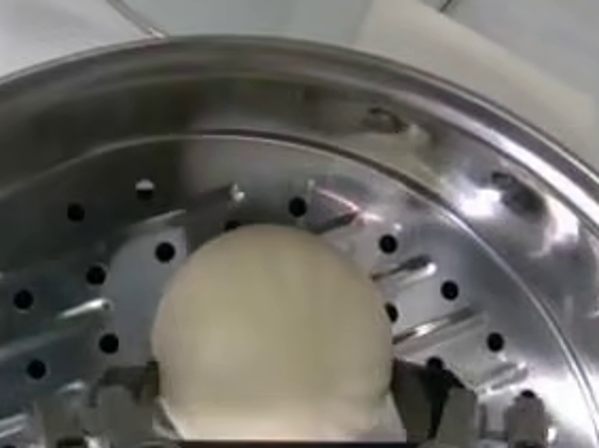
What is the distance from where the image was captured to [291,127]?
235mm

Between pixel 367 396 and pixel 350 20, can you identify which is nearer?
pixel 367 396

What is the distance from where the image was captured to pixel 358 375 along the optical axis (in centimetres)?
22.9

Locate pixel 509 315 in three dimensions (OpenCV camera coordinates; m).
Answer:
(0.073, 0.032, 0.249)

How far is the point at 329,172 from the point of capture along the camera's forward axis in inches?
9.42

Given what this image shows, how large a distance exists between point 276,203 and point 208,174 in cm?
2.6

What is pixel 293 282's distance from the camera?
9.15 inches

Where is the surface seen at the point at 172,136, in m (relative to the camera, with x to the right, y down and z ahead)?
(-0.046, -0.031, 0.244)

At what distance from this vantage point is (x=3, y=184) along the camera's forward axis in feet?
0.747

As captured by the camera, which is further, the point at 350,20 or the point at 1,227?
the point at 350,20

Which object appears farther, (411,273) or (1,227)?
(411,273)

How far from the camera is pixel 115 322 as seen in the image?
24.1 cm

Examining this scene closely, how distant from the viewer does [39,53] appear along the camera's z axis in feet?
1.257

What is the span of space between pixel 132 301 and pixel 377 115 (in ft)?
0.346

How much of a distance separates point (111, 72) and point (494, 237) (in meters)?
0.133

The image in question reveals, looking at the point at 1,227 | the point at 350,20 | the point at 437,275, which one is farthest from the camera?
the point at 350,20

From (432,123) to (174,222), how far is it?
9.2 cm

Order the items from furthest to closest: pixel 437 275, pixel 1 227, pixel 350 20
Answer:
pixel 350 20 > pixel 437 275 > pixel 1 227

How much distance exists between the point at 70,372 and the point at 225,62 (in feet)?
0.432

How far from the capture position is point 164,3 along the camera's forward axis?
400mm

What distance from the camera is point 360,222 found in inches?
9.69

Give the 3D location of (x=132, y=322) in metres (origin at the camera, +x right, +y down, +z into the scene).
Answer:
(-0.060, 0.035, 0.243)

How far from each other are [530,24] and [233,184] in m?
0.287
